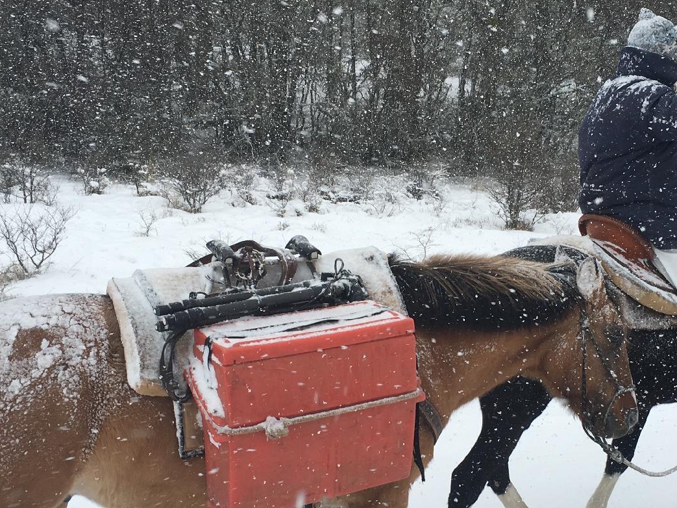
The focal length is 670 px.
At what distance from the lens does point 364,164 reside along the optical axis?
13218 mm

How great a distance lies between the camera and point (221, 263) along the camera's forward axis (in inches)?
95.3

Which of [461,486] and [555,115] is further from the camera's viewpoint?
[555,115]

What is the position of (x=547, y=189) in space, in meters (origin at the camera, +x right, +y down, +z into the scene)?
(3.02, -0.94, 9.53)

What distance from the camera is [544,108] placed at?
13177 millimetres

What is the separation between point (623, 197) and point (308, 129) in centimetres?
1098

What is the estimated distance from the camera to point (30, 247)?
6936 mm

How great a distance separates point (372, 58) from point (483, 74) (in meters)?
2.17

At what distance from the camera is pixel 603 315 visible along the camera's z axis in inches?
106

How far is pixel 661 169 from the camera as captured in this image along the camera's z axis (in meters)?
2.99

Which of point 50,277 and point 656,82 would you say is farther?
point 50,277

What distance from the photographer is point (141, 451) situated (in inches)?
84.6

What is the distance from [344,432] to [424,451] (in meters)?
0.56

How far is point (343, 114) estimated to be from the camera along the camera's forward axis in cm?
1334

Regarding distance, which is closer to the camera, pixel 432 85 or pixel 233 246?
pixel 233 246

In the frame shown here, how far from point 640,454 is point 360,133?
970 cm

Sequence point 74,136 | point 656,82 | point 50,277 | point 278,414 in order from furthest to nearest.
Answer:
point 74,136, point 50,277, point 656,82, point 278,414

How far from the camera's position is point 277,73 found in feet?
43.5

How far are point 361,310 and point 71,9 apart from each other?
11822 mm

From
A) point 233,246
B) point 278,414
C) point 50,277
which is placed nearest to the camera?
point 278,414

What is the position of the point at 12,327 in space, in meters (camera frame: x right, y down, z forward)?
(-0.97, 0.23, 2.18)

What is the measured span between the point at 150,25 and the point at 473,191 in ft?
20.7

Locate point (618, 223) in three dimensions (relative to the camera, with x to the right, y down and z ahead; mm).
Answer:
(1340, -149, 3104)
